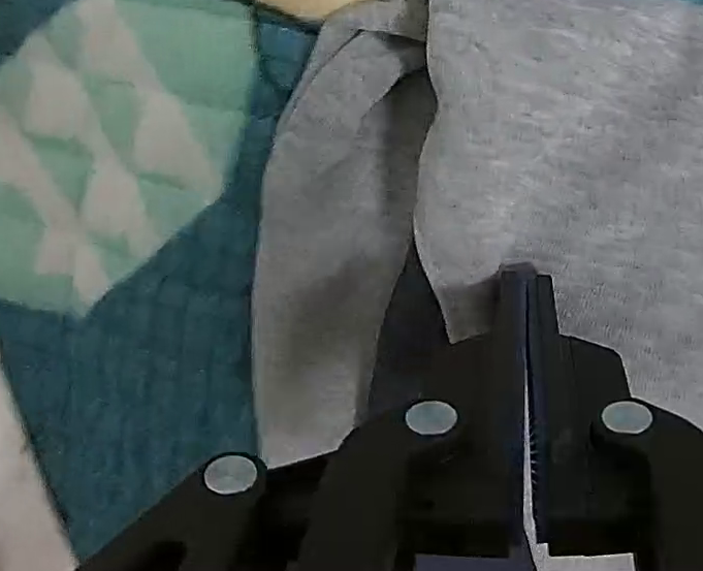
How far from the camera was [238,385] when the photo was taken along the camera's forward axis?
14.1cm

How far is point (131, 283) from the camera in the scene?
140mm

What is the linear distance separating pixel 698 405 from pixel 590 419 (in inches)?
2.40

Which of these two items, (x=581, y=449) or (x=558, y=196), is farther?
(x=558, y=196)

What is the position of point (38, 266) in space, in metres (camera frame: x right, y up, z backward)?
(-0.076, 0.000, -0.142)

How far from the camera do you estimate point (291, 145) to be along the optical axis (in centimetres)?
12.7

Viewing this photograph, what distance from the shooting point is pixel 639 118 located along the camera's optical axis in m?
0.11

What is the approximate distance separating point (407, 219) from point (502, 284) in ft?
0.08

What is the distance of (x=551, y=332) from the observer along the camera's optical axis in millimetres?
99

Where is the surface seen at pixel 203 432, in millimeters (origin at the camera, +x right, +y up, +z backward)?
(-35, -34, -144)

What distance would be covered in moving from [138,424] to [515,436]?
0.324 feet

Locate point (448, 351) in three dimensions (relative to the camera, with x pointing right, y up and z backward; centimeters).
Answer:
(1.5, -1.0, -9.9)

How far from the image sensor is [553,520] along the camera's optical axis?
0.225 feet

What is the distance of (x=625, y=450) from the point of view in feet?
0.23

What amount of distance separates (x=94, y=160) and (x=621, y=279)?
11.6 cm

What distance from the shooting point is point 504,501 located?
0.07 m

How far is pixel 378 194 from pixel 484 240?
2.3cm

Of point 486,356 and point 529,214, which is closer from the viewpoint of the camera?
point 486,356

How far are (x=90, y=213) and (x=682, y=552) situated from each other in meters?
0.13

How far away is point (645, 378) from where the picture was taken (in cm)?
12.2

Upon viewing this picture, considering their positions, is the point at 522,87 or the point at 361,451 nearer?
the point at 361,451
